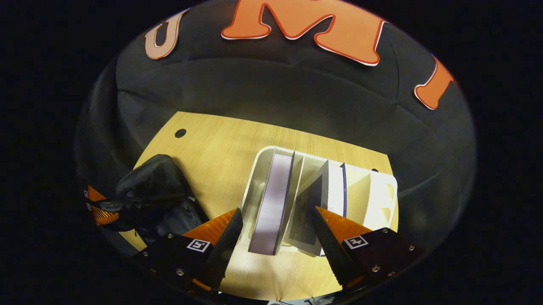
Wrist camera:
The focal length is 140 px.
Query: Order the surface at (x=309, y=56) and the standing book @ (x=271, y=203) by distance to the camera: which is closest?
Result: the standing book @ (x=271, y=203)
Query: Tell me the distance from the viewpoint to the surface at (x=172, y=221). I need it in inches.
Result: roughly 9.6 inches
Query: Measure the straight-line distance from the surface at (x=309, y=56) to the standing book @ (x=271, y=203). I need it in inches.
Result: roughly 12.7 inches
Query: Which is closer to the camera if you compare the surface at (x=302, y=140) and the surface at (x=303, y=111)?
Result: the surface at (x=303, y=111)
